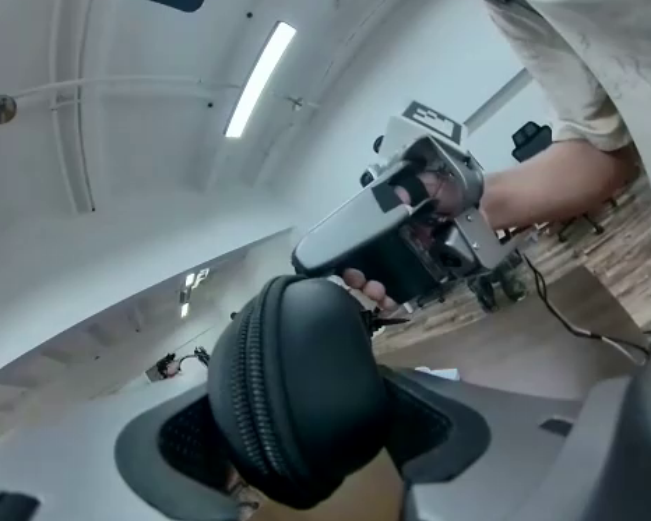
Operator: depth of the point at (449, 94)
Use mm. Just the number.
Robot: 1893
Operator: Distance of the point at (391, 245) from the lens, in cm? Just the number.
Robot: 16.9
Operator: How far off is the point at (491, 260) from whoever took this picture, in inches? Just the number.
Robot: 5.4
